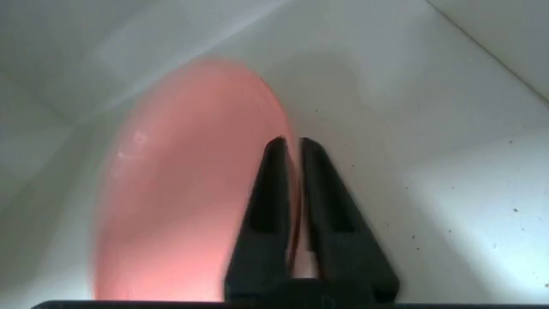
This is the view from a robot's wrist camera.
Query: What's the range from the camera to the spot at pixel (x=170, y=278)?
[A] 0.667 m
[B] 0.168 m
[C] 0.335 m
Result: [B] 0.168 m
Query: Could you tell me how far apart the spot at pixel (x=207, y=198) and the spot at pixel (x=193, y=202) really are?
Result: 0.011 m
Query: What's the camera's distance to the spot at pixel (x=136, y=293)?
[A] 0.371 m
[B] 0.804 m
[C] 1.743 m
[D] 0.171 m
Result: [D] 0.171 m
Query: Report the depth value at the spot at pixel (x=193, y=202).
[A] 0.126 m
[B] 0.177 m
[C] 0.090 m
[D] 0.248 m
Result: [B] 0.177 m
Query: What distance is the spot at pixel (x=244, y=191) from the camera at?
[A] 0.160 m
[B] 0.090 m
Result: [A] 0.160 m
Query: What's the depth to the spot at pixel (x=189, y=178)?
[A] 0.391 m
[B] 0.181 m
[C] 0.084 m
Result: [B] 0.181 m
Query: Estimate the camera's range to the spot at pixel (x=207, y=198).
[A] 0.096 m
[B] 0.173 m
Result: [B] 0.173 m
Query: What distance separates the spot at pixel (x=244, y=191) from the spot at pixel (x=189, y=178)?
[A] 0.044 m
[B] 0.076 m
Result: [A] 0.044 m
